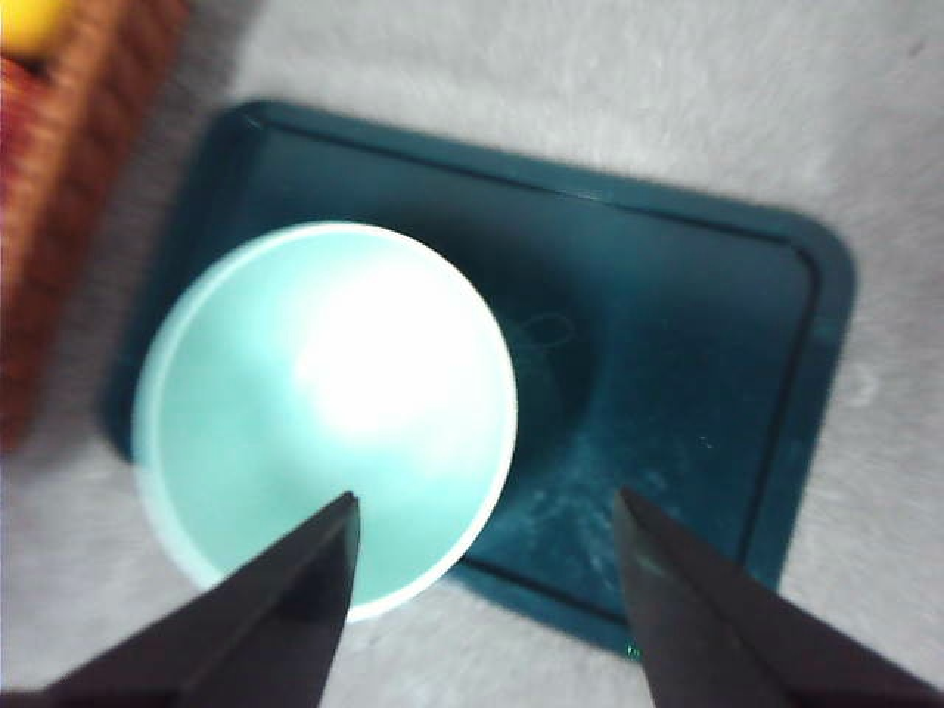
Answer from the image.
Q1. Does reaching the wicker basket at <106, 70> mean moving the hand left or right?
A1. left

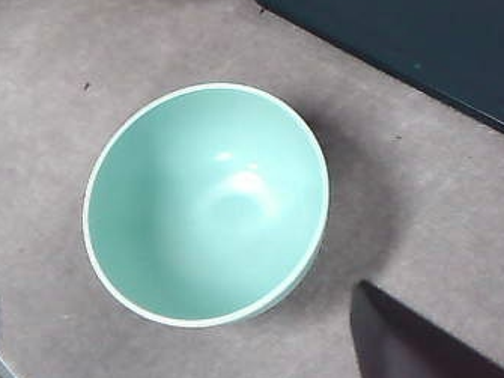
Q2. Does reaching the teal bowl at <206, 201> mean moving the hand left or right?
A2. right

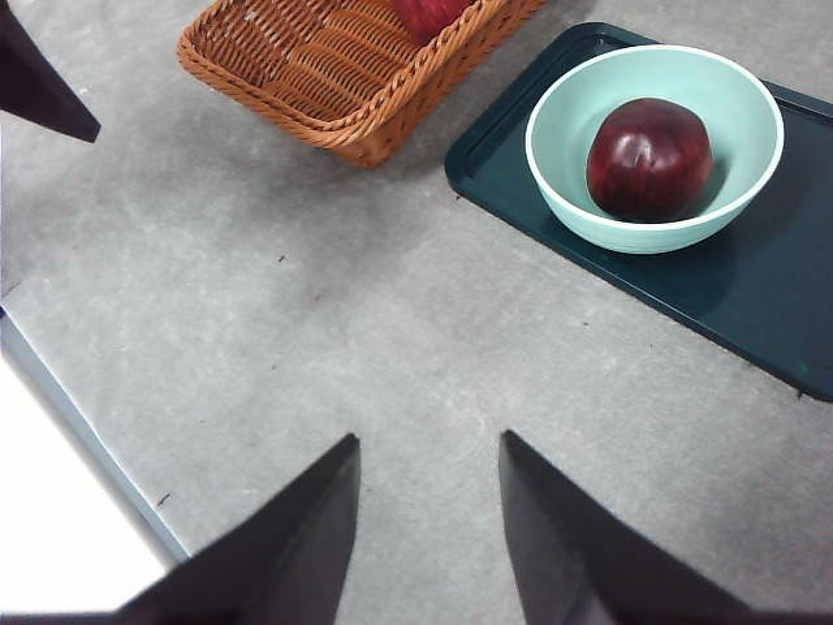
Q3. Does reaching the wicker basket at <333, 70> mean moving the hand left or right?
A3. left

